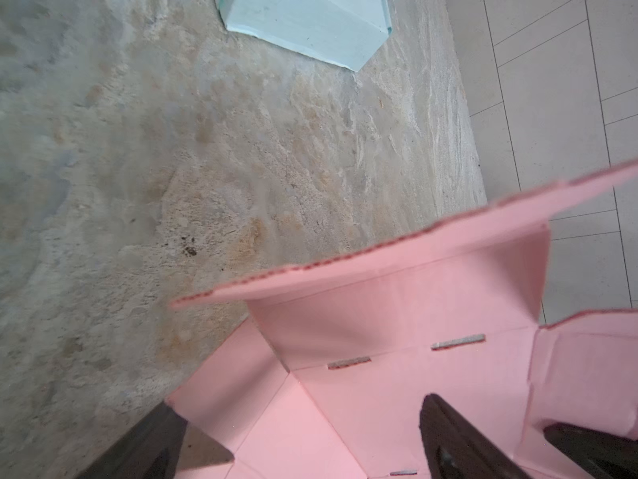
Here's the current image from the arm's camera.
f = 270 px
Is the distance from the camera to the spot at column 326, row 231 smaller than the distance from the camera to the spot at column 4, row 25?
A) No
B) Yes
A
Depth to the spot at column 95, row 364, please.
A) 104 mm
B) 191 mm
A
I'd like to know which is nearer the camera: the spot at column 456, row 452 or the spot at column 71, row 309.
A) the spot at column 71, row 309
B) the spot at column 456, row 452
B
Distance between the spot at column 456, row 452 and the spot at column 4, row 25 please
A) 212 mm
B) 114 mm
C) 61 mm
A
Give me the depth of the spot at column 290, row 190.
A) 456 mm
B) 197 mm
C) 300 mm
B
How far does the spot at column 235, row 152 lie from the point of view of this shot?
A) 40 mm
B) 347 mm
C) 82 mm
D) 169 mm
D
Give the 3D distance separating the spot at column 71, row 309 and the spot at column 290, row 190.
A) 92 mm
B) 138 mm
B
